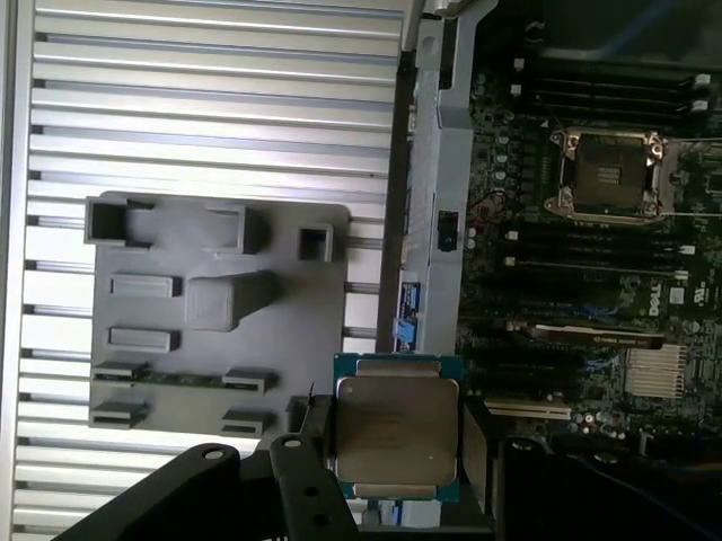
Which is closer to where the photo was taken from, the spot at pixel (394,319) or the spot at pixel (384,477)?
spot at pixel (384,477)

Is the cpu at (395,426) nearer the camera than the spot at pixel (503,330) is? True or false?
true

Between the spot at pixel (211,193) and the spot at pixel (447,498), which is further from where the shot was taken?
spot at pixel (211,193)

